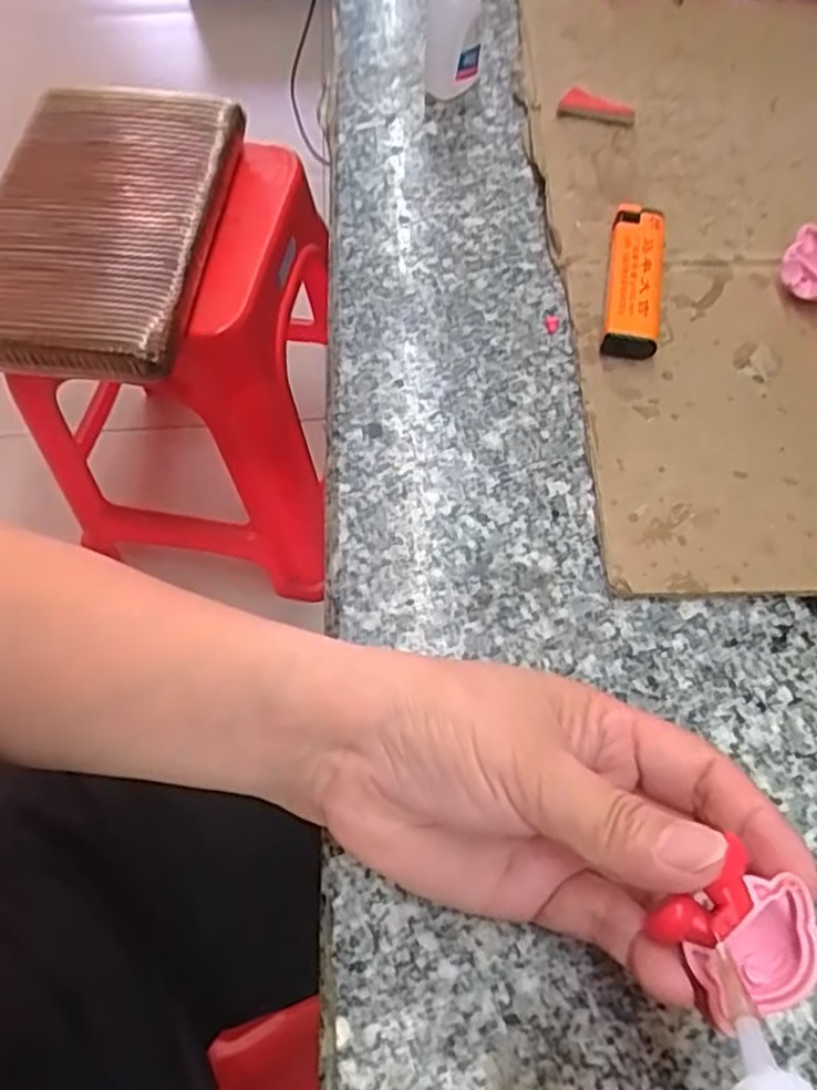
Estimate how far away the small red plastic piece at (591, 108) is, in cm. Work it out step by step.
Edges: (559, 100), (635, 111)
True span ≈ 4.0 cm
Apparent span = sqrt((635 - 559)^2 + (111 - 100)^2) = 77 px
Focal length ≈ 740 px
Depth = focal length * true span / apparent span = 740 * 4.0 / 77 = 38.4 cm
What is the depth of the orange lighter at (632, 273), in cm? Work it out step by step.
Edges: (640, 207), (628, 359)
True span ≈ 6.8 cm
Apparent span = sqrt((640 - 628)^2 + (359 - 207)^2) = 152 px
Depth = focal length * true span / apparent span = 740 * 6.8 / 152 = 33.1 cm
